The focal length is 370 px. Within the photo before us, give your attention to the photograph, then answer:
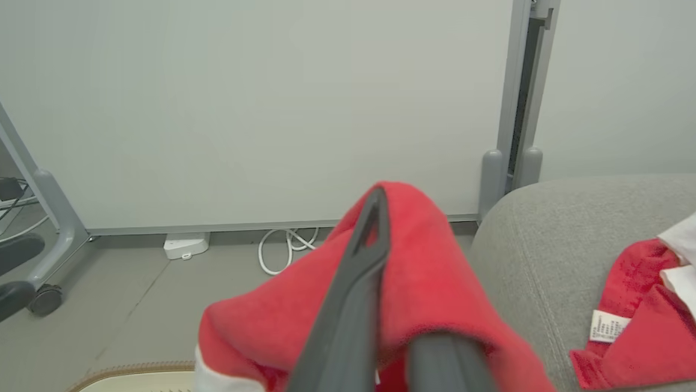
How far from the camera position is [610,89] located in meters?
0.596

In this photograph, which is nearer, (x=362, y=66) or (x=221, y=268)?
(x=362, y=66)

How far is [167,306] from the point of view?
80.6cm

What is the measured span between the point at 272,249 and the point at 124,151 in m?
0.365

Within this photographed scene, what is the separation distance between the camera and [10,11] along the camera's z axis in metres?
0.645

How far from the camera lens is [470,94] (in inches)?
25.09

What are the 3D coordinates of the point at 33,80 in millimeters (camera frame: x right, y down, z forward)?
(-575, -212, 716)

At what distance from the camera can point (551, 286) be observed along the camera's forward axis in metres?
0.301

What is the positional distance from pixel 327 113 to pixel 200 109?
23.7 centimetres

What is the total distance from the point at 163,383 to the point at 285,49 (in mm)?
527

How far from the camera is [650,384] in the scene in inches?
8.23

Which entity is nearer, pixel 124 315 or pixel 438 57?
pixel 438 57

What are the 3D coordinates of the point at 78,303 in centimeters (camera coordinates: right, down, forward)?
(-56.8, 22.6, 84.3)

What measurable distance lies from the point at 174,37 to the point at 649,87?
838 mm

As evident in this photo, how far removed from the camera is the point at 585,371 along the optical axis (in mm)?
214

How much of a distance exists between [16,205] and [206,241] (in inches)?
27.04

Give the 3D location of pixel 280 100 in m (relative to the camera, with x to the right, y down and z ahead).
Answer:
(-0.122, -0.176, 0.686)

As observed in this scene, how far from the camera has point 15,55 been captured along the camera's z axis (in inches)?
27.23

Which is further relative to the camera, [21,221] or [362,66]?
[21,221]

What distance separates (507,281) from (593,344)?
0.358ft

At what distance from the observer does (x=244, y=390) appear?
122mm

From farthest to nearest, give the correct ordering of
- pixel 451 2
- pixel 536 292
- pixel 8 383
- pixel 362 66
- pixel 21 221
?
1. pixel 21 221
2. pixel 8 383
3. pixel 362 66
4. pixel 451 2
5. pixel 536 292

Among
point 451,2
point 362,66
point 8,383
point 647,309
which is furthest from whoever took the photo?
point 8,383
